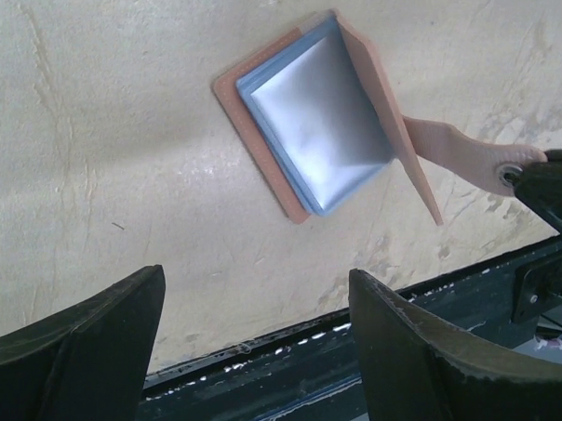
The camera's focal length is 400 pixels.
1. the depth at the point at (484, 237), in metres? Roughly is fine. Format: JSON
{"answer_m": 0.36}
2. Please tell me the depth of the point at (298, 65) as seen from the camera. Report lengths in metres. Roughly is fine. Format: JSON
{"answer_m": 0.22}
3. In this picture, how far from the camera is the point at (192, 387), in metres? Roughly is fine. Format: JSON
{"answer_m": 0.28}
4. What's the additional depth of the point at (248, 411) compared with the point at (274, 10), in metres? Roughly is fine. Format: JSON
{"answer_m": 0.10}
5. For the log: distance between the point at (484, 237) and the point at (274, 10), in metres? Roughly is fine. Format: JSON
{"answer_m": 0.28}
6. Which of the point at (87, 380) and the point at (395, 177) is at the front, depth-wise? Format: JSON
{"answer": "point at (87, 380)"}
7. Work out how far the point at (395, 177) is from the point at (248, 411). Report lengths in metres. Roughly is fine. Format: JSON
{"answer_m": 0.21}
